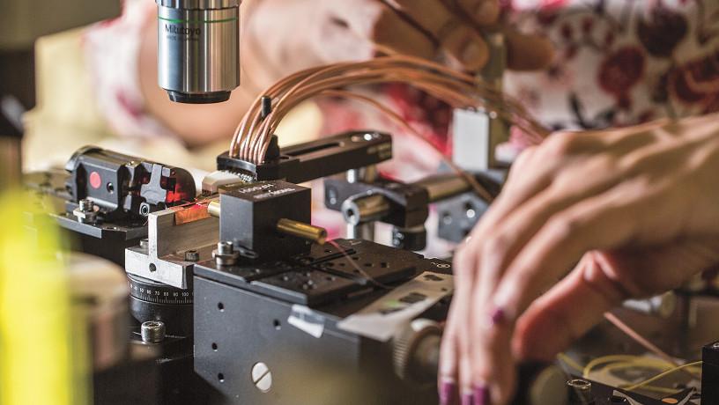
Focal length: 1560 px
[request] What is the true length of the green ring on objective, not its size in pixels? A rough figure will do.
[reply] I'd put the green ring on objective at 33 mm.
